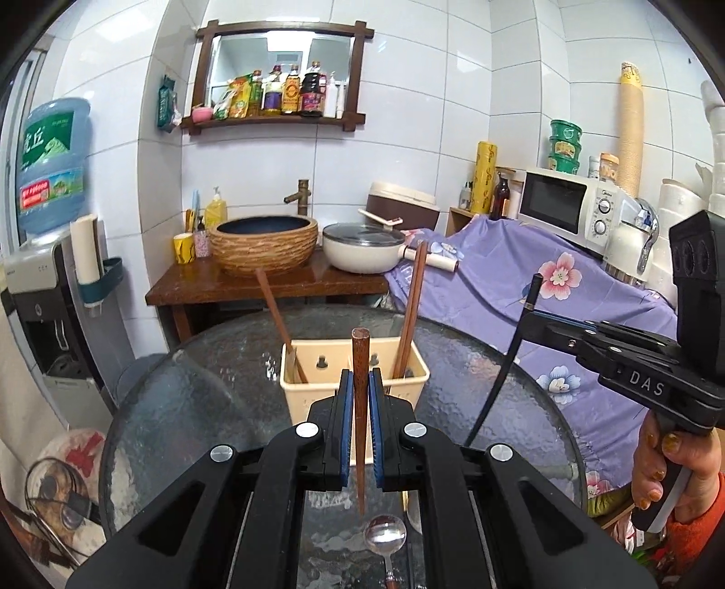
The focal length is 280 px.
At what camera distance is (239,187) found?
1025mm

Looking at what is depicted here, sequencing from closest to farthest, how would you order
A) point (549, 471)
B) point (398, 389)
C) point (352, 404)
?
point (352, 404)
point (398, 389)
point (549, 471)

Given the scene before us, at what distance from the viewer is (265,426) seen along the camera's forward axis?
0.36 m

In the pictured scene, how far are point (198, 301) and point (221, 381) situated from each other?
0.42 meters

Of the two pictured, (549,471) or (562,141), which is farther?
(562,141)

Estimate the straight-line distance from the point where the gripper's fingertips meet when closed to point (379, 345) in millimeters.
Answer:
187

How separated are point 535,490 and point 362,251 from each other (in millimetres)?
816

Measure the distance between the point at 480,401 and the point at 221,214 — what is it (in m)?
1.11

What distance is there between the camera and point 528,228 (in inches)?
35.99

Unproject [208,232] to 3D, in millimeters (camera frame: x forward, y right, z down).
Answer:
(791, -502, -238)

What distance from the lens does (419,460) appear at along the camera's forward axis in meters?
0.07

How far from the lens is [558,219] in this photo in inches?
31.81

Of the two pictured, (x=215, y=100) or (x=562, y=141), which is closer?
(x=562, y=141)

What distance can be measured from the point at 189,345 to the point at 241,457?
1.781 ft

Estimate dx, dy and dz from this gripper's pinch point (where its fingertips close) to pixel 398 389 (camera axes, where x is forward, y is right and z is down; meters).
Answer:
(0.129, 0.035, 0.047)

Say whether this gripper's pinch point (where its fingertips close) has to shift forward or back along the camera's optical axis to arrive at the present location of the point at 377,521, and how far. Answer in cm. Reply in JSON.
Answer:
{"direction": "forward", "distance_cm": 10.1}

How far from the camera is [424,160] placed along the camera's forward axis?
118.1cm

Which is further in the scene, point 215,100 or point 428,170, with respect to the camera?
point 428,170

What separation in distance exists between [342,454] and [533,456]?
414 millimetres

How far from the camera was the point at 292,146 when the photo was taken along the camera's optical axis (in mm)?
1008

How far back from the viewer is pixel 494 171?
1084 millimetres

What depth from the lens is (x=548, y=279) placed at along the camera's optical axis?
757 mm

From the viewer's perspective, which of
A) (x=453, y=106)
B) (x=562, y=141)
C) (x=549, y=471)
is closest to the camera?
(x=549, y=471)

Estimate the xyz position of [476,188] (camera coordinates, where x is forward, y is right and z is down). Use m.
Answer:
(1.147, 0.537, -0.547)

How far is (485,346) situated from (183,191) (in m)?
1.26

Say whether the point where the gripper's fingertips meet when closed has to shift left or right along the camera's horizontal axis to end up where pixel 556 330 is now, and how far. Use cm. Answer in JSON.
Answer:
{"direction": "right", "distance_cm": 11.5}

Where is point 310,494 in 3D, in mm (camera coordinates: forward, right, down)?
(275, -62, 229)
